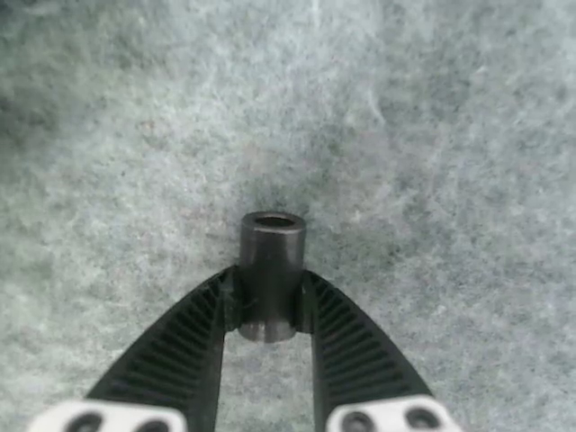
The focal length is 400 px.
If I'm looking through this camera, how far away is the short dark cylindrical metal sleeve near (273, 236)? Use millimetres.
110

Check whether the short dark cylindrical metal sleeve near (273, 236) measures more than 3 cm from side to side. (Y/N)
N

